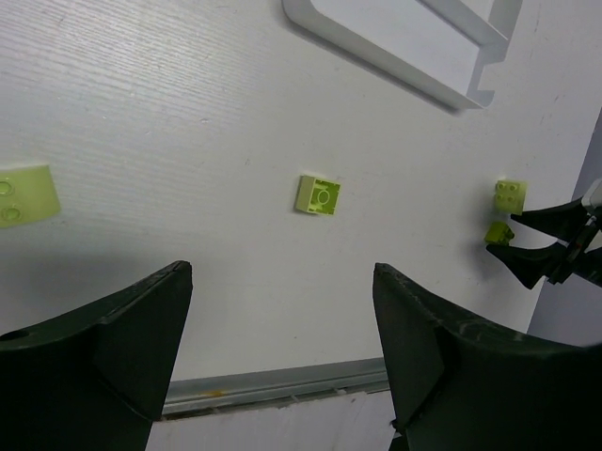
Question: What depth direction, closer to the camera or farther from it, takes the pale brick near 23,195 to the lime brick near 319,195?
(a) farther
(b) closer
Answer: (a) farther

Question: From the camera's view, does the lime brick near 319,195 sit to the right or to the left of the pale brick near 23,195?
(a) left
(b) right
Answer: (b) right

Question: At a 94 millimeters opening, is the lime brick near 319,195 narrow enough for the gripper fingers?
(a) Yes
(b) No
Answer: (a) Yes

